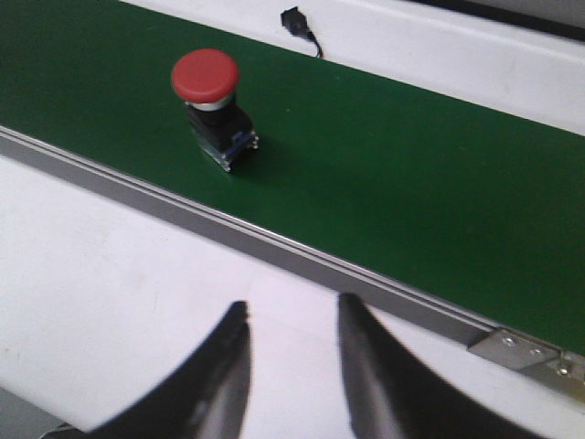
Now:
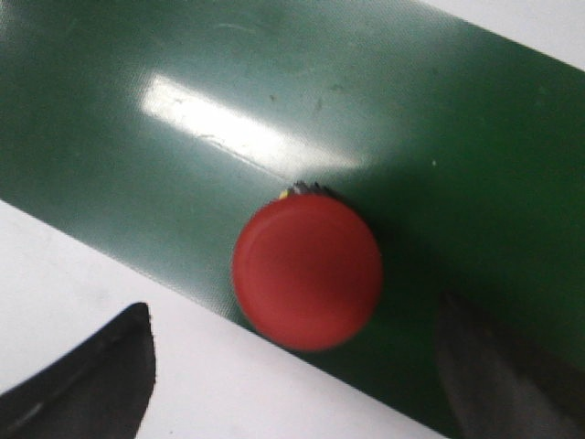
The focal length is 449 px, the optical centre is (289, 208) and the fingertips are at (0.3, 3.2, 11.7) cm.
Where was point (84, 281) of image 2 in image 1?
[127, 268]
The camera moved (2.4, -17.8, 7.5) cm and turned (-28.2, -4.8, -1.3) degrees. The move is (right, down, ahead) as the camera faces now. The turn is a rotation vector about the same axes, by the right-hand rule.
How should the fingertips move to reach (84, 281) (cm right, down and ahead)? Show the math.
Match in image 1: (127, 268)
Lens distortion: small
Without the rotation = (127, 268) rotated by (28.2, 4.8, 1.3) degrees = (162, 37)
Shift in y = 37 - 281 = -244 px
Pixels from centre = 37 - 208 = -171 px
Depth = (focal length * move down - pixels from centre * move ahead) / shift = (449 * (-17.8) - (-171) * 7.5) / (-244) = (-7992.2 - (-1282.5)) / (-244) = -6709.7 / (-244) = 27.5 cm
Right of the camera = (x - centre x) * depth / focal length = (84 - 289) * 27.5 / 449 = -12.6 cm
Down from the camera = (y - centre y) * depth / focal length = (281 - 208) * 27.5 / 449 = 4.5 cm
From the fingertips = (right, down, depth) - fingertips = (-12.6, 4.5, 27.5) - (0.3, 3.2, 11.7) = (-12.9, 1.3, 15.8) cm
Would the fingertips close on that exact spot? no
